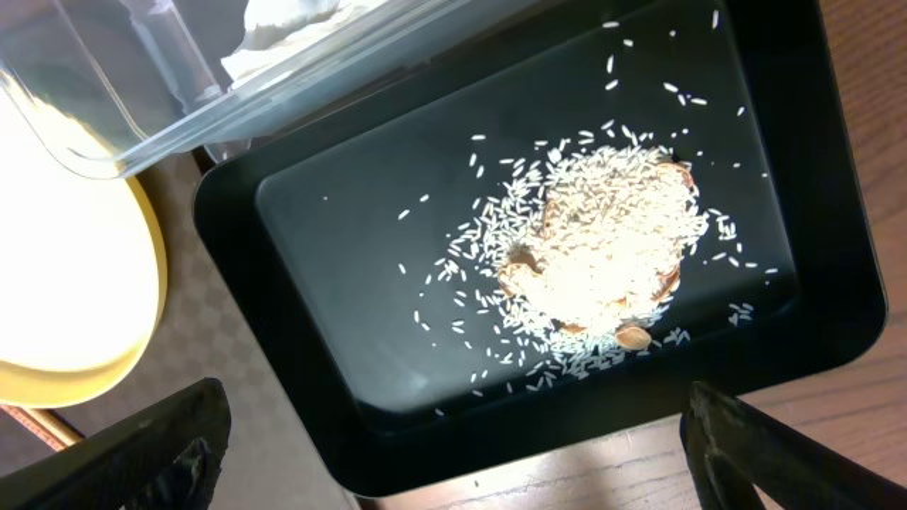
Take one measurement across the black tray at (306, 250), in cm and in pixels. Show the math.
Physical size ≈ 27.7 cm
Edges: (245, 316), (847, 142)
Apparent size = sqrt((847 - 245)^2 + (316 - 142)^2) = 627 px
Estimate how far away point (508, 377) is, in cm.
26.1
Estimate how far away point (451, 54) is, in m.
0.215
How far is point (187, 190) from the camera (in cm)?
25.2
